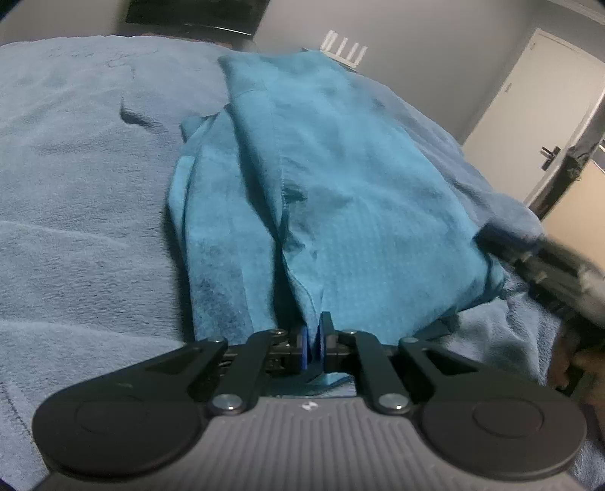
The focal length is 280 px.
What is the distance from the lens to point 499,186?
2006 millimetres

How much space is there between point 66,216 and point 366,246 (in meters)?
0.244

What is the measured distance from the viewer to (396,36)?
4.705 ft

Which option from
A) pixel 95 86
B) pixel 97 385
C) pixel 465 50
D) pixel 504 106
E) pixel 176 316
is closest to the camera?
pixel 97 385

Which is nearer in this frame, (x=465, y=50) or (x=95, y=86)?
(x=95, y=86)

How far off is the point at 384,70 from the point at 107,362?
2.180 m

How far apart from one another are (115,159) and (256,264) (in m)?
0.199

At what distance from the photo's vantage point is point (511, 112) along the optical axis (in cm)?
181.2

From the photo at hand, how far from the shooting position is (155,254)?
0.195m

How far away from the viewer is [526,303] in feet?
1.139

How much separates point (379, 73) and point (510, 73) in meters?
1.534

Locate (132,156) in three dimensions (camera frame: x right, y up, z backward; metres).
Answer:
(-0.179, 0.103, -0.234)

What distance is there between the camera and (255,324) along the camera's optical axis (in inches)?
6.11

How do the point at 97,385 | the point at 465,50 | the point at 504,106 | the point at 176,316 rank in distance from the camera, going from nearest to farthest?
the point at 97,385 → the point at 176,316 → the point at 465,50 → the point at 504,106

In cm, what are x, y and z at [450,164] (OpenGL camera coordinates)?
(36.5, 23.4, -61.4)

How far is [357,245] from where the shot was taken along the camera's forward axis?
0.612 ft

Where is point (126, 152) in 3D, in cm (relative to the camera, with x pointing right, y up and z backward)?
(-18.8, 10.9, -23.4)

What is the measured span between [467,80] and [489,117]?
1.639 ft

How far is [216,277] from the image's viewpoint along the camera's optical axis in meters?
0.161

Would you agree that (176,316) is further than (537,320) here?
No

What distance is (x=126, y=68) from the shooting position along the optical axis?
0.363 metres

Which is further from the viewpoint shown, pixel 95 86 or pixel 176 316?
pixel 95 86

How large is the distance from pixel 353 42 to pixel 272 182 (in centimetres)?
188.9
